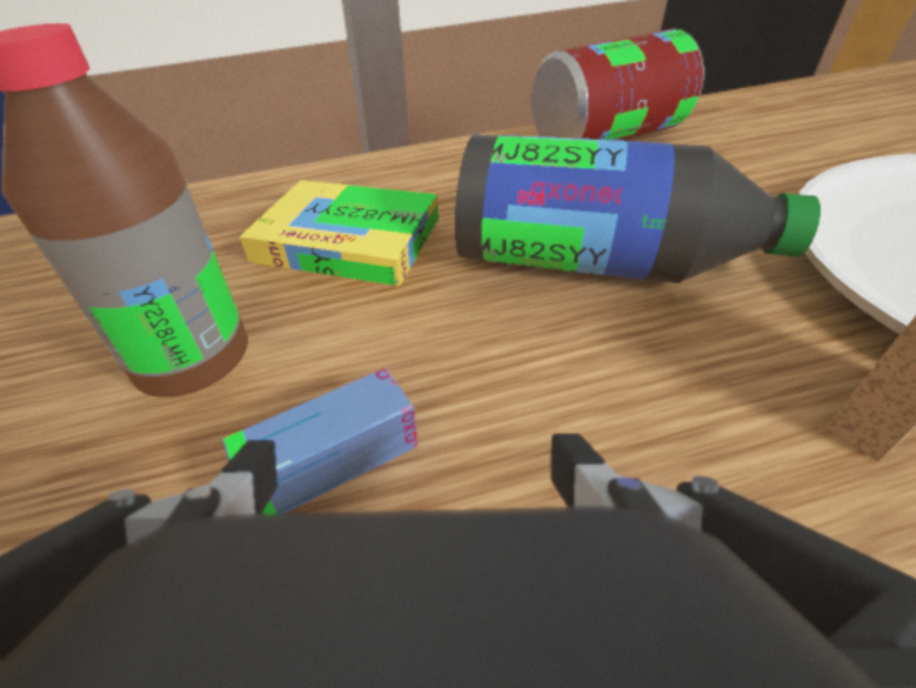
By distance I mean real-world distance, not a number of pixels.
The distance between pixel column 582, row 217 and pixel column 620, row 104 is 17.7 centimetres.
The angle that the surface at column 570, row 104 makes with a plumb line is 0 deg.
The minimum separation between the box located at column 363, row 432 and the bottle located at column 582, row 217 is 9.7 centimetres.
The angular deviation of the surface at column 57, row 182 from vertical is 30 deg.
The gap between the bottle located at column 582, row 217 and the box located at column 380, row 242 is 2.8 centimetres.
